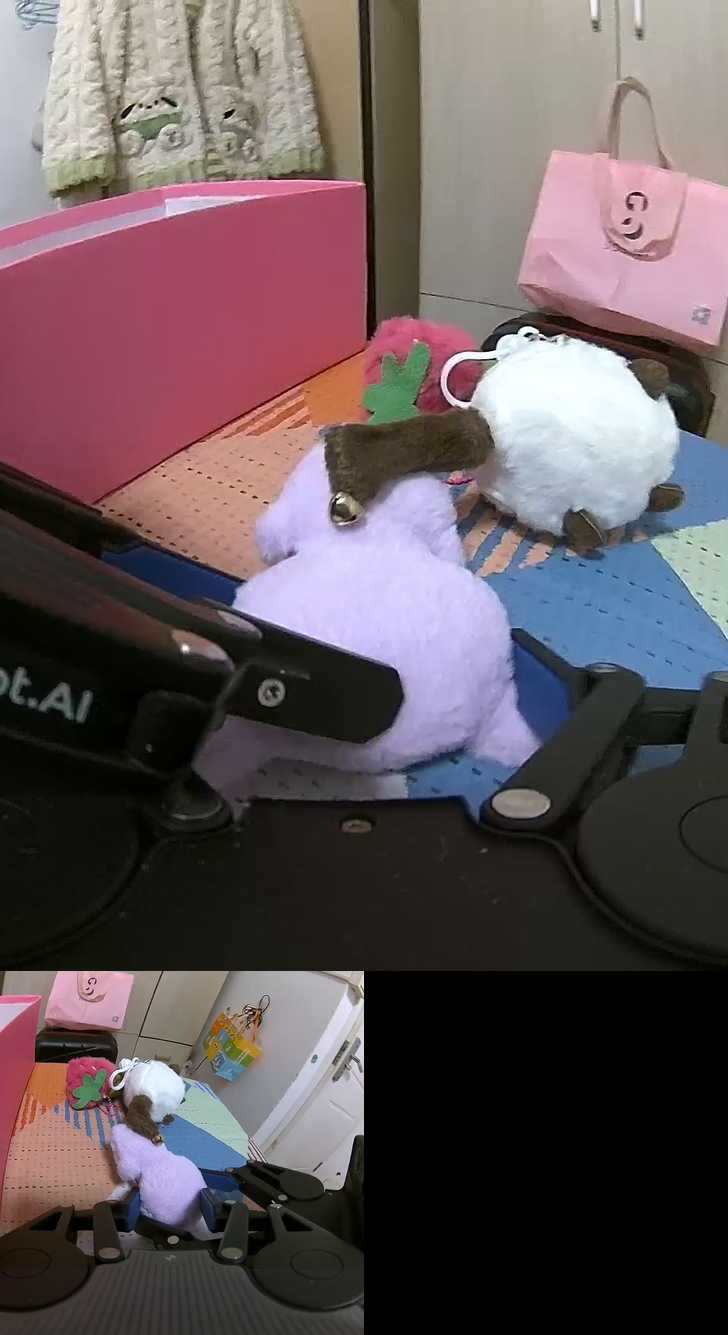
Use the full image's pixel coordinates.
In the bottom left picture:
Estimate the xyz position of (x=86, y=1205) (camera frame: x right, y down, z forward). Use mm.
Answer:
(-76, 44, 153)

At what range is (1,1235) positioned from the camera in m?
0.10

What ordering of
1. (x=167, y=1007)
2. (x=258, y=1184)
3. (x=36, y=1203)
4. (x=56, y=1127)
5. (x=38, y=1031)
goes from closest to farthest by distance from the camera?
(x=36, y=1203) < (x=258, y=1184) < (x=56, y=1127) < (x=38, y=1031) < (x=167, y=1007)

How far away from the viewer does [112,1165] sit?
192mm

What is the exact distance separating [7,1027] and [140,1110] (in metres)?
0.14

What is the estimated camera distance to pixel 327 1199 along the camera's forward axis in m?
0.14

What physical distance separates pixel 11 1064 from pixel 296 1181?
0.27m

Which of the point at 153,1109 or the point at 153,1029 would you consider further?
the point at 153,1029

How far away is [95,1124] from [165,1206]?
0.438 ft

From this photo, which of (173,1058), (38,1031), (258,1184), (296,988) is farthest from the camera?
(173,1058)

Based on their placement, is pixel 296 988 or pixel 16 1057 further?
pixel 296 988

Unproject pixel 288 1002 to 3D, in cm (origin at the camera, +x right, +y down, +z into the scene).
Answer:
(42.9, -57.4, 57.8)

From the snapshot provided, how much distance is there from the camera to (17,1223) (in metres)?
0.11

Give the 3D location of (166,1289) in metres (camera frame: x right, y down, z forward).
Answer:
(-0.003, 0.035, 0.045)

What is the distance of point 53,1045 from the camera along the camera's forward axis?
0.57m

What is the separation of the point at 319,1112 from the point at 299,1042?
34.8 cm

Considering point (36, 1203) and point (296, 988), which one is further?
point (296, 988)

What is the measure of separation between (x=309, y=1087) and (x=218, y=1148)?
2.079 feet

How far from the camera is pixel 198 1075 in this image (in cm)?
109.3

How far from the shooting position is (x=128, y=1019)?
32.00 inches

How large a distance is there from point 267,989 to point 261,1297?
1.03 meters

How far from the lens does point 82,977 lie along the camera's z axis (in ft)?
1.66

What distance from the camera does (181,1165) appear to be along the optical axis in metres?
0.16
